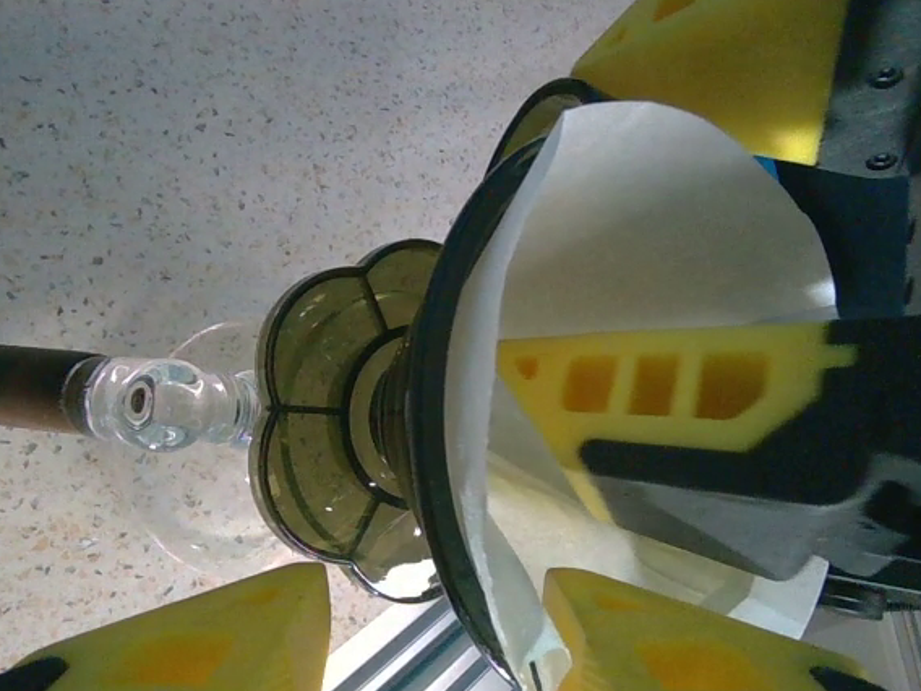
Where would you grab the white coffee filter at (639, 223), its right or left side, to pull it out toward the nearest side edge of the image?
Right.
Taking x to grow rightward, would the offset dx = x_object - x_centre for the white coffee filter at (639, 223) be negative or positive?
Positive.
